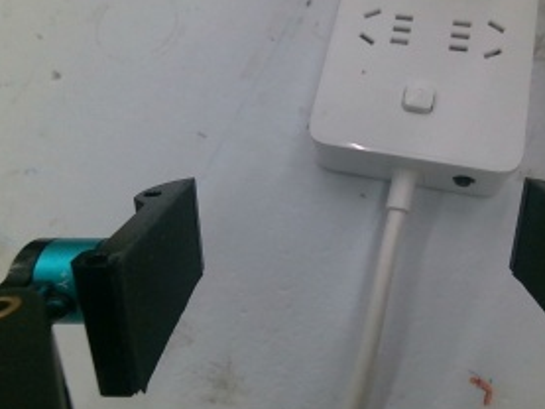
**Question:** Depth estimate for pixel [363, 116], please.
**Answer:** Around 17.3 centimetres.

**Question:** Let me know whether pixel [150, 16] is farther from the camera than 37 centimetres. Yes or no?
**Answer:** No.

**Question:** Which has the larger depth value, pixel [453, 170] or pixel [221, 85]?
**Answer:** Pixel [221, 85].

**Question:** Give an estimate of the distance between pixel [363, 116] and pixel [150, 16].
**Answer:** Around 15.3 centimetres.

